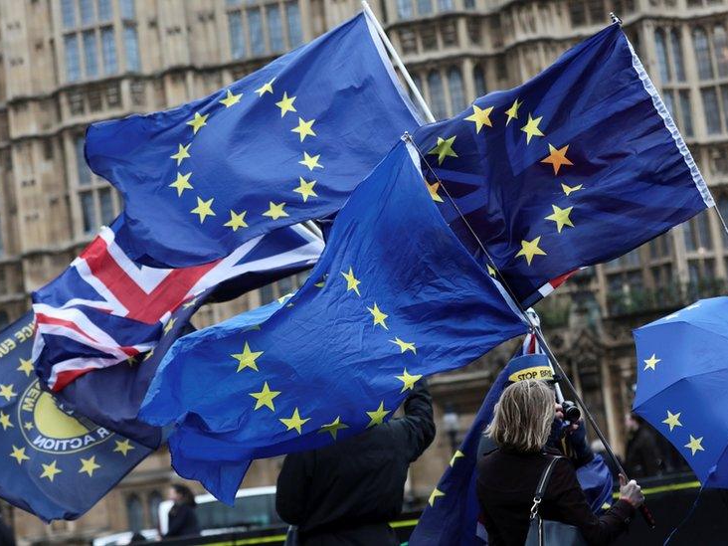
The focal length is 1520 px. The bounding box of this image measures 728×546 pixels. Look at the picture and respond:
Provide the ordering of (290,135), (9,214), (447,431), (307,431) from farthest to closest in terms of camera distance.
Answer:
(9,214), (447,431), (290,135), (307,431)

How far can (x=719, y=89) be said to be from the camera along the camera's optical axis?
30.1 m

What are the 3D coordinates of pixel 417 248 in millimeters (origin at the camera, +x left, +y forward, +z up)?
(-295, 8442, 138)

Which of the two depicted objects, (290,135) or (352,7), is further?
(352,7)

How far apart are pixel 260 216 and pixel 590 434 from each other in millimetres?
19020

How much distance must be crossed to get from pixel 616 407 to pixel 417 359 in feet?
69.1

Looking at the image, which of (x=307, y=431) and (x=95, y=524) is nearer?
(x=307, y=431)

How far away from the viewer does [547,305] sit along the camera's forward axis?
96.2 feet

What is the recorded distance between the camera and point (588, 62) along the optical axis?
8881 mm

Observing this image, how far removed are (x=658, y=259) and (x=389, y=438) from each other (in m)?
22.1

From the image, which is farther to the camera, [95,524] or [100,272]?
[95,524]

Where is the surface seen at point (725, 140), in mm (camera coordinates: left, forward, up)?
(-7094, 29827, 2596)

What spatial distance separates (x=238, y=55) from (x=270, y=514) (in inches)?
446

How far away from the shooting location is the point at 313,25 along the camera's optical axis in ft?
104

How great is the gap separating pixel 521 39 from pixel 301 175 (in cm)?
2013

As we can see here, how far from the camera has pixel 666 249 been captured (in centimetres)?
2972

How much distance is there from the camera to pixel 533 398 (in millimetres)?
6721

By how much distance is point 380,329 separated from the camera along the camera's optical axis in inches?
326

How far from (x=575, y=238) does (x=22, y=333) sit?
5.84 m

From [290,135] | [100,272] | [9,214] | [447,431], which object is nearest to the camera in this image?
[290,135]

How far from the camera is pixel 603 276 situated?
2983 cm

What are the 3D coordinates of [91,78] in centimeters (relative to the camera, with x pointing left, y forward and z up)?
(576, 3236, 413)

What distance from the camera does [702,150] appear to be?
2985cm
